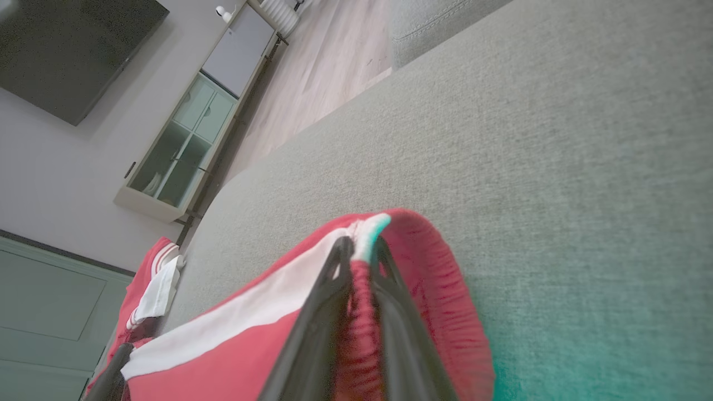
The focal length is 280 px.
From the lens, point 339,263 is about 9 cm away.
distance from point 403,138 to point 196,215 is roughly 209 cm
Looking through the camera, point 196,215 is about 193 cm away.
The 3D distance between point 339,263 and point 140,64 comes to 272 cm.
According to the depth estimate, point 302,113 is 149 cm from the camera.
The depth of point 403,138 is 19 cm.
